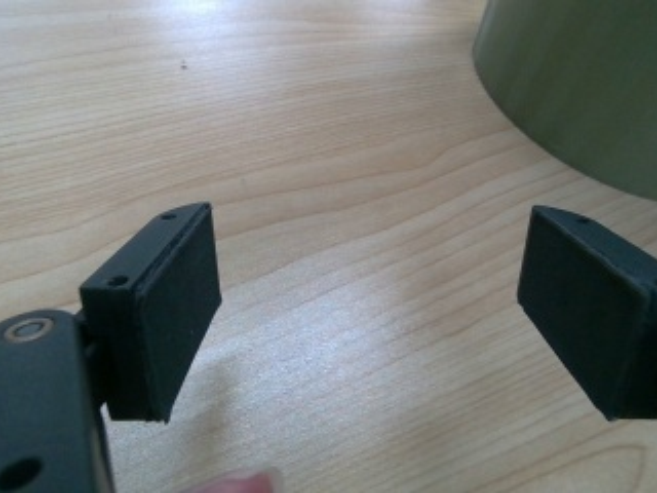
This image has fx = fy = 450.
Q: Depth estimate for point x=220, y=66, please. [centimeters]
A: 20.3 cm
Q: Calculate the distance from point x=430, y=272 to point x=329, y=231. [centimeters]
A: 3.9 cm
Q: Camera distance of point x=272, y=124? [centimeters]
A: 18.7 cm
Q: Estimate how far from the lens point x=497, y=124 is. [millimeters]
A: 207 mm
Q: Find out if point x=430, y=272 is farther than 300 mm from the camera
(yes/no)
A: no
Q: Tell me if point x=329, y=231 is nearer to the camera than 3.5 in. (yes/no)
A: no
